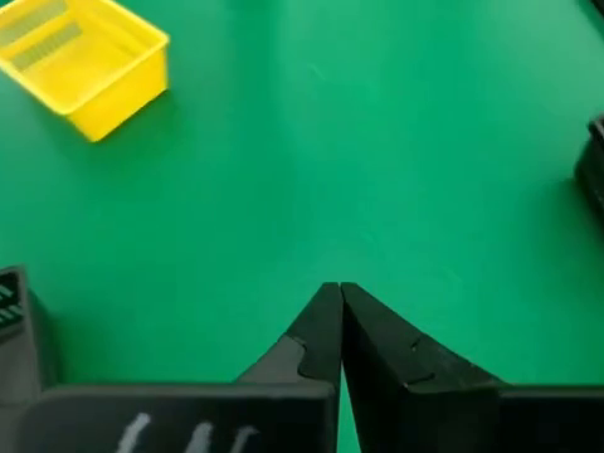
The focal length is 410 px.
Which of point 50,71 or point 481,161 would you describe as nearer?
point 481,161

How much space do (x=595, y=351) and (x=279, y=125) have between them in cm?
30.3

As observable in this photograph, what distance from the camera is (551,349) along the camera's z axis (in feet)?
0.940

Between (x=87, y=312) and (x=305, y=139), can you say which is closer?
(x=87, y=312)

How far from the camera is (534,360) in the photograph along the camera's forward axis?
0.283 meters

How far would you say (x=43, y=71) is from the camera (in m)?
0.405

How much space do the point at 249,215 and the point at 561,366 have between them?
25.1cm

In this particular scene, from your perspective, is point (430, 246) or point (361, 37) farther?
point (361, 37)

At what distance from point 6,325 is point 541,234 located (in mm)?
408

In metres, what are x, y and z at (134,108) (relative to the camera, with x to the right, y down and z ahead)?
(-0.154, -0.108, 0.374)

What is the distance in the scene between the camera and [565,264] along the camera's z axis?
0.315 m

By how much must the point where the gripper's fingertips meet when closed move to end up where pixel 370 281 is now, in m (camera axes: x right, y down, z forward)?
(0.042, 0.022, 0.200)

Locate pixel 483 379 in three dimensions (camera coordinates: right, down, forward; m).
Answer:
(0.026, 0.022, 0.057)

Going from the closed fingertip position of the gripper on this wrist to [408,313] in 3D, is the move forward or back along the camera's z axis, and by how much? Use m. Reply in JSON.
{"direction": "forward", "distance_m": 0.189}

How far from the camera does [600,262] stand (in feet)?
1.036

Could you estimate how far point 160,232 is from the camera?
32.8 cm

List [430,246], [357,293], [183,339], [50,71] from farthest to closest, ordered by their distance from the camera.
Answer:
[50,71], [430,246], [183,339], [357,293]

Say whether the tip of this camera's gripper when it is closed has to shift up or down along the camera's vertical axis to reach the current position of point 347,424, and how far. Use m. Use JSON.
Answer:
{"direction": "down", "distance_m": 0.110}

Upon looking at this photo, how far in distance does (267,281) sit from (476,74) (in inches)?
11.44

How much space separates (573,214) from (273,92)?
0.283m

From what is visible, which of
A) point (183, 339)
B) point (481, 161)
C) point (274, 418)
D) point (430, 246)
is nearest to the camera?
point (274, 418)

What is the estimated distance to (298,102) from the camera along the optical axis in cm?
38.9

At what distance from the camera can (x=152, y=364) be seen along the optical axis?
0.928 ft

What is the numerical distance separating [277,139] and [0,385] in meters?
0.279

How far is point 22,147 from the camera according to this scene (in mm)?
366

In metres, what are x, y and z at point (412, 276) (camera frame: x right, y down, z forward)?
(0.084, 0.038, 0.312)

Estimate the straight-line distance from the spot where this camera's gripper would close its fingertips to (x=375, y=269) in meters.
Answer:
0.210
